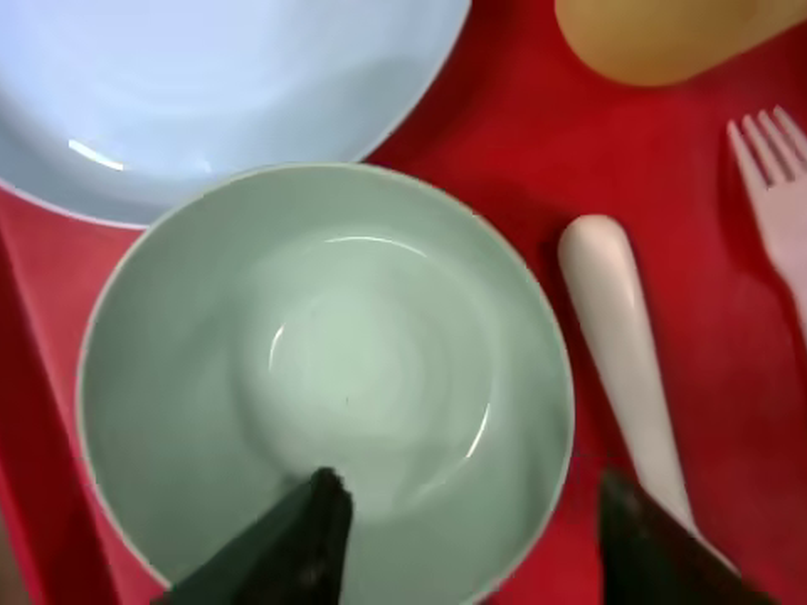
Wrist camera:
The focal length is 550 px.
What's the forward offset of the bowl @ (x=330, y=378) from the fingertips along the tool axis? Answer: The fingertips would draw level with the bowl @ (x=330, y=378) after a forward move of 7.6cm.
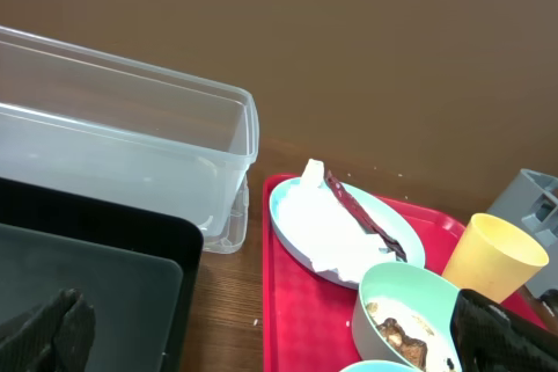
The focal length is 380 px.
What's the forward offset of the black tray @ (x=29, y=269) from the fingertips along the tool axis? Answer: The fingertips would draw level with the black tray @ (x=29, y=269) after a forward move of 14.8cm.
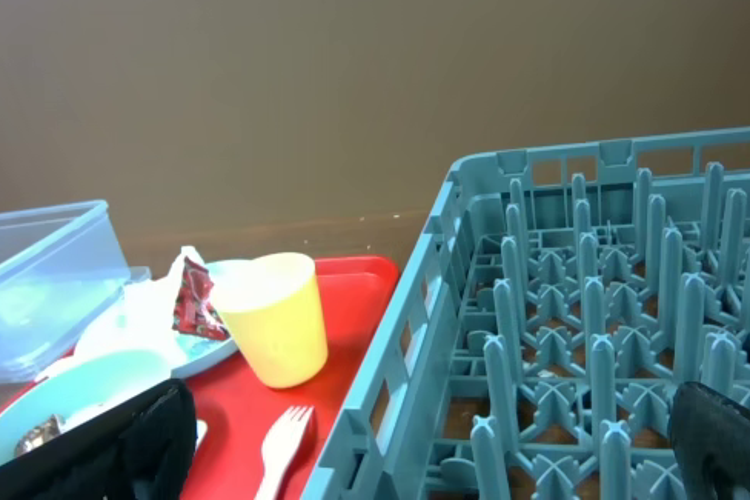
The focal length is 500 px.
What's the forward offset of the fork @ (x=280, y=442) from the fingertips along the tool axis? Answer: The fingertips would draw level with the fork @ (x=280, y=442) after a forward move of 16.0cm.
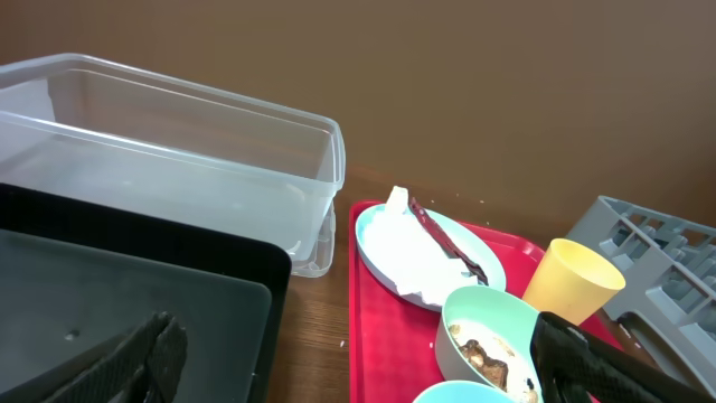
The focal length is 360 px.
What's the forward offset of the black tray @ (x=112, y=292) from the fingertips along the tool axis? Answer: The fingertips would draw level with the black tray @ (x=112, y=292) after a forward move of 14.6cm.
